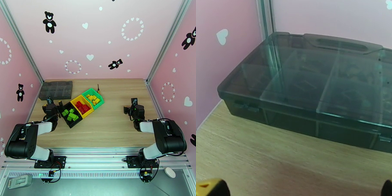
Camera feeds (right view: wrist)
(1) Horizontal alignment with the closed dark grey organizer case at (328, 93) requires moving which way, left or right?
Solution: My answer: right.
(2) find the forward offset of the closed dark grey organizer case at (328, 93) from the fingertips along the tool axis
Report lengths in centimeters.
Solution: Around 14.6 centimeters forward.
